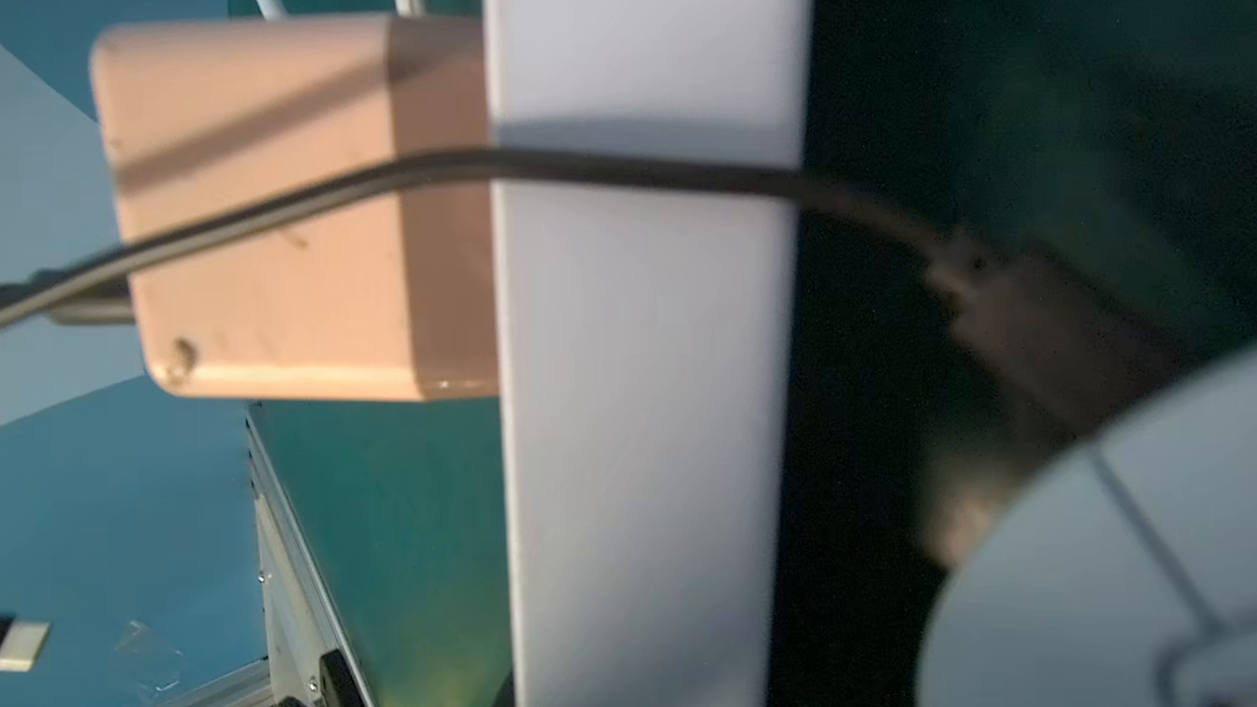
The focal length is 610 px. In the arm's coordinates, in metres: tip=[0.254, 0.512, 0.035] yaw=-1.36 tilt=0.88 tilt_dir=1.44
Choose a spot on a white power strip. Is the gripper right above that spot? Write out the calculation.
White power strip: at (644, 302)
Spot straight below the gripper: (713, 643)
Offset right in the image ≈ 0.020 m (as if seen from straight overhead; perspective puts the point's pixel left of the landing spot)
Offset up in the image ≈ 0.061 m
Image right, in the arm's axes = (cos(yaw), sin(yaw)) = (cos(-1.36), sin(-1.36)) = (0.209, -0.978)
Image up, in the arm's axes = (-sin(yaw), cos(yaw)) = (0.978, 0.209)
Move = offset right · image right + offset up · image up = 0.020 · (0.209, -0.978) + 0.061 · (0.978, 0.209) = (0.064, -0.007) m
Target = tip + move = (0.254, 0.512) + (0.064, -0.007) = (0.318, 0.505) m
Length of the move = √(0.064² + (-0.007)²) = 0.064 m
Lined up (within 0.02 m)? 0.064 ≥ 0.02, so no
